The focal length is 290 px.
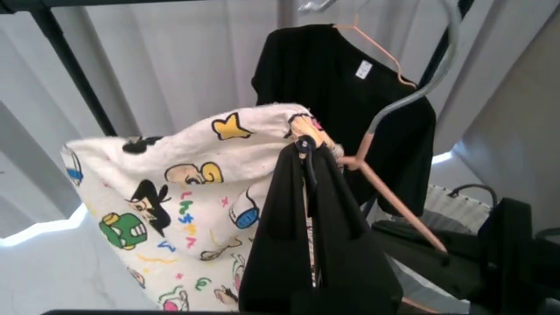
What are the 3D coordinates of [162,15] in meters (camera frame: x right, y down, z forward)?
(-0.303, -0.376, 0.733)

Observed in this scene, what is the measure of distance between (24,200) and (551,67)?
2249 millimetres

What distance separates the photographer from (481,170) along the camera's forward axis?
162.5 cm

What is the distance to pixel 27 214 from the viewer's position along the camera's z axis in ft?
3.773

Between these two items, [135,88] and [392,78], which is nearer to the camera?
[392,78]

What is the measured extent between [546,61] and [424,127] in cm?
119.3

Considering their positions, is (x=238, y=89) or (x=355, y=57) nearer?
(x=355, y=57)

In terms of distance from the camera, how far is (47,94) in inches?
32.53

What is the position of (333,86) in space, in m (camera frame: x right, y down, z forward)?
(0.121, -0.160, 0.620)

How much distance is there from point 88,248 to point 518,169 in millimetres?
2084

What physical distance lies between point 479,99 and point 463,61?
1.232 feet

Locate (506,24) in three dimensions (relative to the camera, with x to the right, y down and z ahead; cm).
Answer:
(87.0, -51.4, 107.3)

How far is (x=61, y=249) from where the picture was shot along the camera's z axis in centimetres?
120.5

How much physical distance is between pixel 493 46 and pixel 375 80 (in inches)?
37.86

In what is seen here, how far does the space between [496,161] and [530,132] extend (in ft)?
0.769

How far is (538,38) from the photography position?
4.021ft

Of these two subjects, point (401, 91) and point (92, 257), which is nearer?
point (401, 91)

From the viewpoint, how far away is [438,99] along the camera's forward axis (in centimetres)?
127.3

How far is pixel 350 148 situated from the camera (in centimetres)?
68.9

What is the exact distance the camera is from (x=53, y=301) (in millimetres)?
1094

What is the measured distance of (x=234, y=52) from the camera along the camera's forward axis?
0.877 metres

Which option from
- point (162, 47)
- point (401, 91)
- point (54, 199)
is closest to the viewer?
point (401, 91)

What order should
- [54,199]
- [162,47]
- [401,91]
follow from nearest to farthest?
[401,91], [162,47], [54,199]
